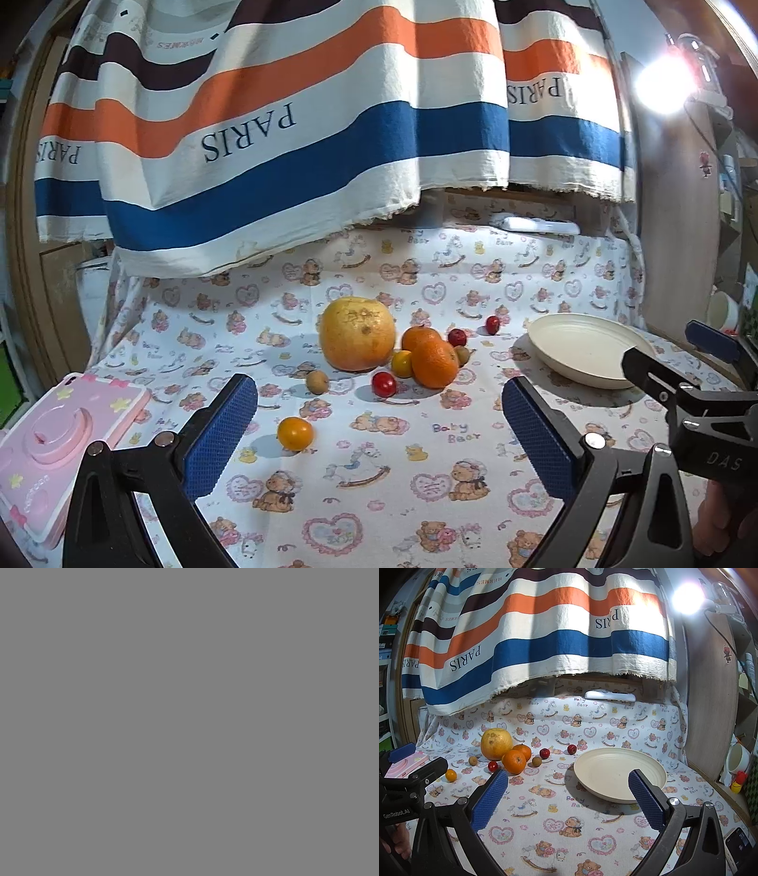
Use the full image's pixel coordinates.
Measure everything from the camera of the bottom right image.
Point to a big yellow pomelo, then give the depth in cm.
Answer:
[497,743], 30.5 cm

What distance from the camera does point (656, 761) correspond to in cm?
27.9

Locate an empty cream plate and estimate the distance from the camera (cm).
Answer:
(619, 773), 28.3 cm

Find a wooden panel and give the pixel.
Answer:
(710,710)

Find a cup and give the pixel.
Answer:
(736, 757)

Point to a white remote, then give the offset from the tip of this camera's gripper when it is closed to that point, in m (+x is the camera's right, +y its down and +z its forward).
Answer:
(610, 696), offset (0.108, -0.119, 0.236)

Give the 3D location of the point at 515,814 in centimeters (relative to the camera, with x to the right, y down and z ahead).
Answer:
(-8.0, 12.9, 17.8)

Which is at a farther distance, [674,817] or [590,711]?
[590,711]

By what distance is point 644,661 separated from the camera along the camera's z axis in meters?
0.284

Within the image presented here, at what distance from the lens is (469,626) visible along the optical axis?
0.278 metres

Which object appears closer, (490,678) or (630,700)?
(490,678)

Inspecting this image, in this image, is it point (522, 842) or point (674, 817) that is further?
point (522, 842)

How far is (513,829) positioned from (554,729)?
288 millimetres

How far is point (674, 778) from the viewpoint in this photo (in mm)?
265

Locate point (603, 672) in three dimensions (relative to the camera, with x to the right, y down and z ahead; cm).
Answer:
(10.5, -16.6, 40.3)

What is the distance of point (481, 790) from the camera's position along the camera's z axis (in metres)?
0.072

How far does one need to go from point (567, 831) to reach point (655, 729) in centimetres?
36.5

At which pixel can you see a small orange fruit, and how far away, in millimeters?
[451,774], 212 millimeters

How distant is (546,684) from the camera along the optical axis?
39.2 cm

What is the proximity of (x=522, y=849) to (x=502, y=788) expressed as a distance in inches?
4.21

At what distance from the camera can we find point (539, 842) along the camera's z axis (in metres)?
0.136

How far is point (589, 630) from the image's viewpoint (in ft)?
1.131

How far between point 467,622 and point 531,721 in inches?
14.98
